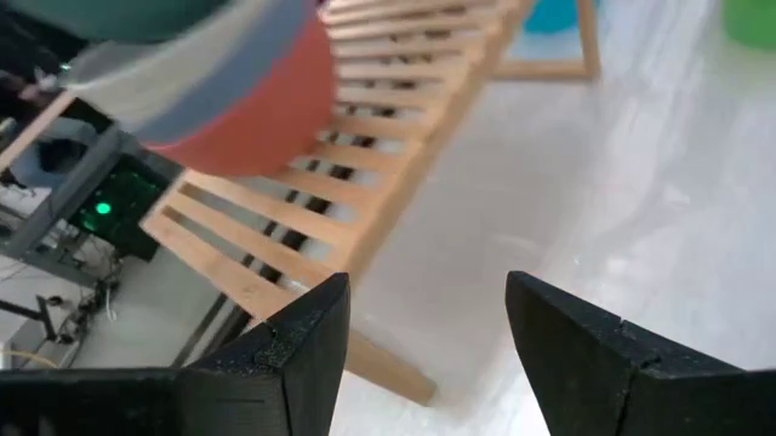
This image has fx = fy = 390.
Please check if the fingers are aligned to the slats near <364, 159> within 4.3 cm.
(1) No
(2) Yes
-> (2) Yes
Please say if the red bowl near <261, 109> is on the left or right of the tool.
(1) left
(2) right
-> (1) left
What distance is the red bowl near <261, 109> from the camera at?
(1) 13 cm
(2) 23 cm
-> (2) 23 cm
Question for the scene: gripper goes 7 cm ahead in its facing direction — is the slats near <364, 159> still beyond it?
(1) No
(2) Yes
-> (2) Yes
